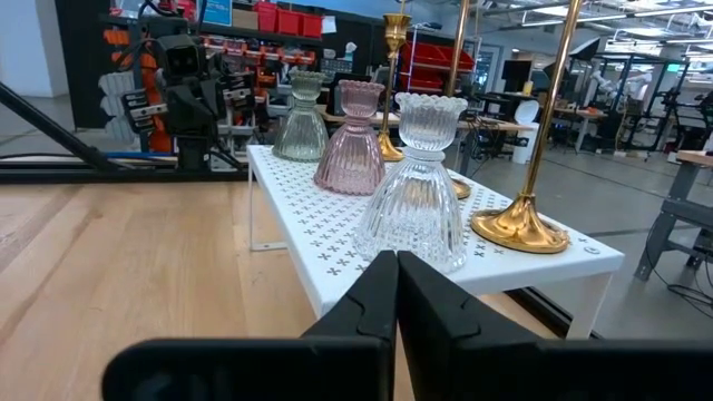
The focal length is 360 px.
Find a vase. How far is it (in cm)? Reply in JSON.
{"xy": [350, 168], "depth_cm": 31.0}
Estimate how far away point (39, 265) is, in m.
0.402
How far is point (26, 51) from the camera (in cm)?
394.8
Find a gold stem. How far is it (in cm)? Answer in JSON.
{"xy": [543, 120], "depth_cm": 23.8}
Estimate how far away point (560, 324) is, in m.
0.440
